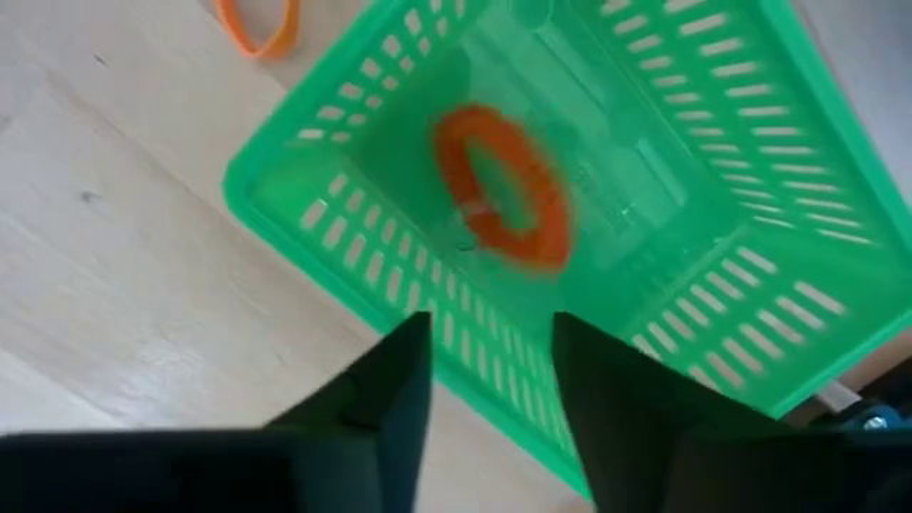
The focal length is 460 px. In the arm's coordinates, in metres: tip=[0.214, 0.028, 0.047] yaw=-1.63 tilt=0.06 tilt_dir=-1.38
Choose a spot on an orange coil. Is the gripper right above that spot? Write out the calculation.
Orange coil: at (536, 247)
Where the gripper would land: (474, 250)
Gap right in the picture ≈ 0.023 m
Gap up in the picture ≈ 0.000 m
Picture right, in the arm's axes = (cos(yaw), sin(yaw)) = (cos(-1.63), sin(-1.63)) = (-0.059, -0.998)
Picture up, in the arm's axes = (-sin(yaw), cos(yaw)) = (0.998, -0.059)
Move = gap right × picture right + gap up × picture up = 0.023 × (-0.059, -0.998) + 0.000 × (0.998, -0.059) = (-0.001, -0.023) m
Target = tip + move = (0.214, 0.028) + (-0.001, -0.023) = (0.213, 0.005) m
Length of the move = √((-0.001)² + (-0.023)²) = 0.023 m
Lined up (within 0.02 m)? 0.023 ≥ 0.02, so no
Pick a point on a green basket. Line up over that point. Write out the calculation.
Green basket: at (738, 268)
Where the gripper would land: (474, 250)
Gap right in the picture ≈ 0.094 m
Gap up in the picture ≈ -0.005 m
Picture right, in the arm's axes = (cos(yaw), sin(yaw)) = (cos(-1.63), sin(-1.63)) = (-0.059, -0.998)
Picture up, in the arm's axes = (-sin(yaw), cos(yaw)) = (0.998, -0.059)
Move = gap right × picture right + gap up × picture up = 0.094 × (-0.059, -0.998) + (-0.005) × (0.998, -0.059) = (-0.011, -0.094) m
Target = tip + move = (0.214, 0.028) + (-0.011, -0.094) = (0.203, -0.066) m
Length of the move = √((-0.011)² + (-0.094)²) = 0.095 m
Lined up before the move (within 0.02 m)? 0.095 ≥ 0.02, so no
